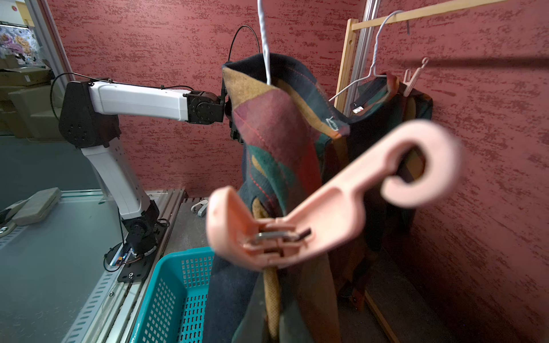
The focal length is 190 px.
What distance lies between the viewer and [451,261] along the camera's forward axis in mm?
453

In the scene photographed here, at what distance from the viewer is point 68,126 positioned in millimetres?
386

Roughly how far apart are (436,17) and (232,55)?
1.902ft

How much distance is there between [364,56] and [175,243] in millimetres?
913

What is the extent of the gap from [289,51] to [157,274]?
74.6 cm

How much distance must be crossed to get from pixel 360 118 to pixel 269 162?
363 mm

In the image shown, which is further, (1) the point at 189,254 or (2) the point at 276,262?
(1) the point at 189,254

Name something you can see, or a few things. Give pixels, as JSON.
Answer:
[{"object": "pink hooked clothespin", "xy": [326, 208]}]

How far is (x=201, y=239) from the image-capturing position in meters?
0.647

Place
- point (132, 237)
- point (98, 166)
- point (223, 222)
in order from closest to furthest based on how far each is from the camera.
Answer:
point (223, 222), point (98, 166), point (132, 237)

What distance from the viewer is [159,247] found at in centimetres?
60.3

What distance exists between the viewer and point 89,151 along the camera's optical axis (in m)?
0.423

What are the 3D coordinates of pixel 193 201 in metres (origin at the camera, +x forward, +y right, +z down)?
(0.838, -0.336, 0.136)

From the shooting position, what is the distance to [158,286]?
0.420 metres

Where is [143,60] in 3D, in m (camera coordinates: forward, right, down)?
(0.645, -0.430, -0.337)

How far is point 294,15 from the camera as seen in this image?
0.656m

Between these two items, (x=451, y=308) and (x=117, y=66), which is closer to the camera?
(x=451, y=308)

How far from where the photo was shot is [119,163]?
18.02 inches
